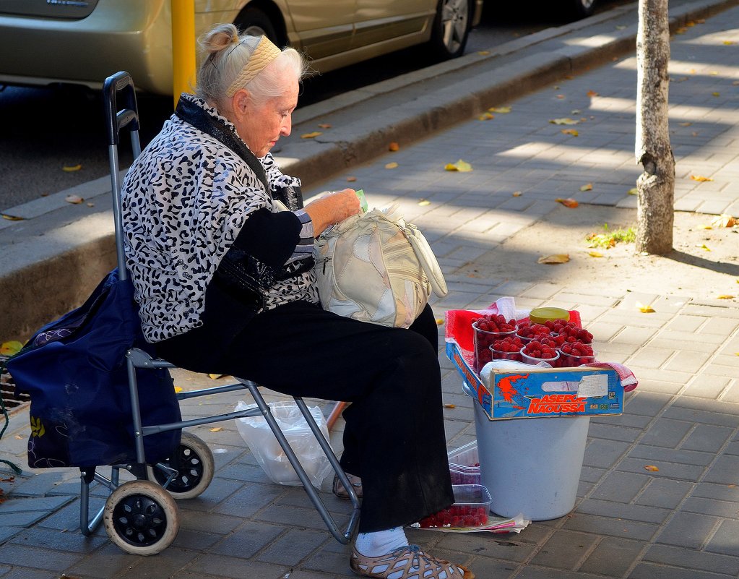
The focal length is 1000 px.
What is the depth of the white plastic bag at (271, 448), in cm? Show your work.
Edge pixels: (239, 435), (329, 435)
Real size ≈ 29.8 cm
Size in pixels = 329 − 239 = 90 px
Distance = focal length × real size ÷ size in pixels = 1000 × 29.8 ÷ 90 = 331.1 cm
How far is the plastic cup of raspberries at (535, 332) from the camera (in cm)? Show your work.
Edge pixels: (517, 336), (546, 326)
Real size ≈ 9.2 cm
Size in pixels = √((546 − 517)² + (336 − 326)²) = 31 px
Distance = focal length × real size ÷ size in pixels = 1000 × 9.2 ÷ 31 = 296.8 cm
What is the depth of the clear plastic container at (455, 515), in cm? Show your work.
Edge pixels: (419, 521), (488, 520)
Real size ≈ 20.4 cm
Size in pixels = √((488 − 419)² + (521 − 520)²) = 69 px
Distance = focal length × real size ÷ size in pixels = 1000 × 20.4 ÷ 69 = 295.7 cm
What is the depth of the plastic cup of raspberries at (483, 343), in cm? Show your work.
Edge pixels: (515, 319), (474, 367)
Real size ≈ 18.7 cm
Size in pixels = √((515 − 474)² + (367 − 319)²) = 63 px
Distance = focal length × real size ÷ size in pixels = 1000 × 18.7 ÷ 63 = 296.8 cm
